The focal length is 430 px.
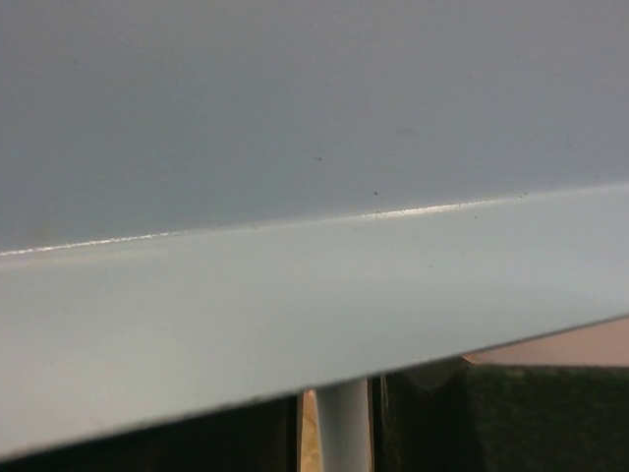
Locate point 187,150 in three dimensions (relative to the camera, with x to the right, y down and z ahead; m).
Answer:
(-0.016, -0.011, 0.057)

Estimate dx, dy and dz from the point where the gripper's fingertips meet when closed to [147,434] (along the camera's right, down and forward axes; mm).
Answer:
(-20, -3, -117)

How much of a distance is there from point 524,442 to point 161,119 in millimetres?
52

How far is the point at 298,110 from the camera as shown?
58 mm

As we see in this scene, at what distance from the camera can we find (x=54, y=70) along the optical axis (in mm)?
51

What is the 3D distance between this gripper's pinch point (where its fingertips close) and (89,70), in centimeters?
11.0

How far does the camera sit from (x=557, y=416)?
30 mm

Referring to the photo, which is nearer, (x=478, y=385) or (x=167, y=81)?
(x=478, y=385)

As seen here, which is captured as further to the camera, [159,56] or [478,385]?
[159,56]

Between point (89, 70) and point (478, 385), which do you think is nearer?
point (478, 385)

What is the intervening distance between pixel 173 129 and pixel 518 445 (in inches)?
1.99

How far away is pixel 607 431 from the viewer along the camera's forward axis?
0.098ft

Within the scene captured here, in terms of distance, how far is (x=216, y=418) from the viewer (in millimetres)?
32

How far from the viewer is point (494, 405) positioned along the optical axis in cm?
3.1

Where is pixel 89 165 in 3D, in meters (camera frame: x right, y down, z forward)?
(-0.028, -0.009, 0.055)

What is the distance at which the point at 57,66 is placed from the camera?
51mm

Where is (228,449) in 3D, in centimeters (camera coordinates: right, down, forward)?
(-0.6, 1.5, 3.1)

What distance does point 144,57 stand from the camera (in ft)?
0.174

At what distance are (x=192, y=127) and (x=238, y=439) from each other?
0.039 m

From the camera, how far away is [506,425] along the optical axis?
30 millimetres

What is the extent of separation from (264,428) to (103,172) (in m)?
0.038

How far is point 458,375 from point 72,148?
0.166ft
